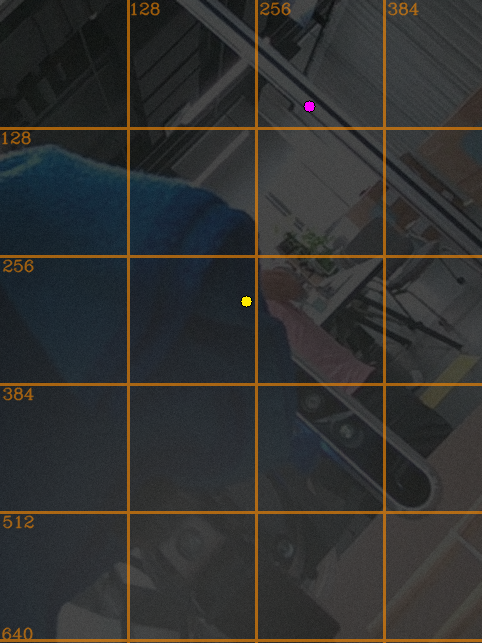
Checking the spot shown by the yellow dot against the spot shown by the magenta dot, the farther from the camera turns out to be the spot shown by the magenta dot.
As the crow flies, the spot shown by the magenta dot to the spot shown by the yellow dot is 1.083 m.
